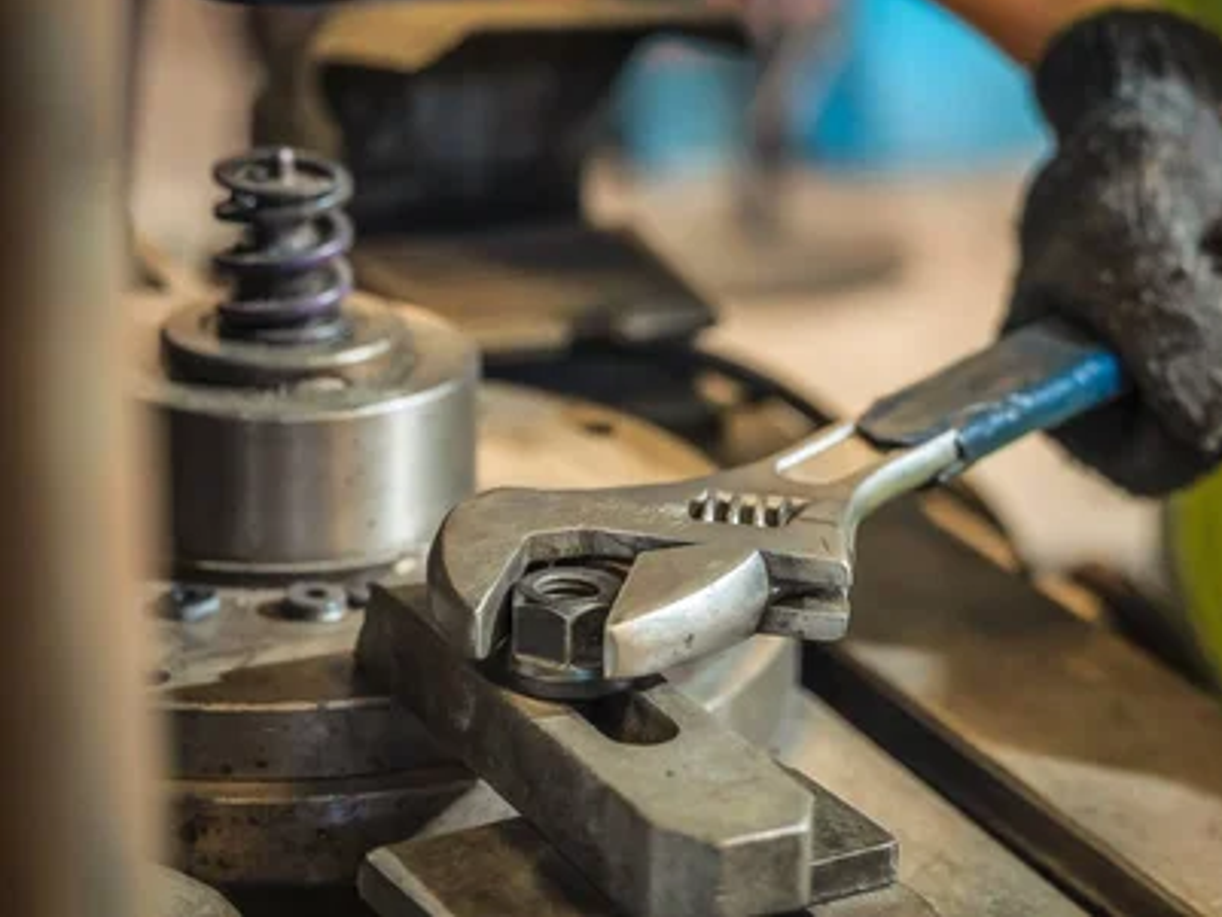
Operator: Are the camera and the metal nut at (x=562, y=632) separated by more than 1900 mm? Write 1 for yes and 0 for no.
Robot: 0
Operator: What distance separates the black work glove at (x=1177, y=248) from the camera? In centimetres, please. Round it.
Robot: About 100 cm
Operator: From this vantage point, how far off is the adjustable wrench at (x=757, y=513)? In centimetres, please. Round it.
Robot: About 86 cm
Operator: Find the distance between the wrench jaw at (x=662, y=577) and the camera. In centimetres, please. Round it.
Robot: About 81 cm
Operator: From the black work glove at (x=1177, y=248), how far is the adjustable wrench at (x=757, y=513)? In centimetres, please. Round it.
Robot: About 19 cm
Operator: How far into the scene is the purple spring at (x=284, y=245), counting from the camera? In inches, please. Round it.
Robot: About 36 in
